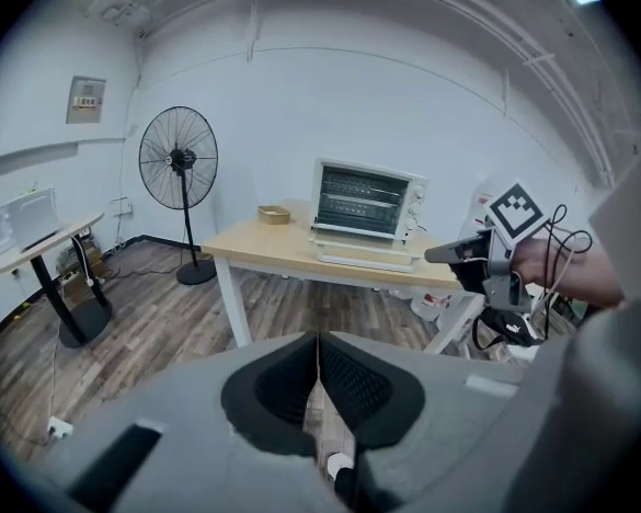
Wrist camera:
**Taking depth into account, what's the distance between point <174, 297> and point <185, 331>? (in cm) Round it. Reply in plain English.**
It comes to 42 centimeters.

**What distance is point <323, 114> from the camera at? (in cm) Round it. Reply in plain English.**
111 centimeters, roughly.

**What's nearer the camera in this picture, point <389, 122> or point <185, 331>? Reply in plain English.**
That's point <185, 331>.

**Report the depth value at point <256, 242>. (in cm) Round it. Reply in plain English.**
Looks like 48 centimeters.

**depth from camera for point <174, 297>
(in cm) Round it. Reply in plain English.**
Approximately 109 centimeters.

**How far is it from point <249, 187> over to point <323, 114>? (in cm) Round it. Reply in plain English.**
It's about 93 centimeters.

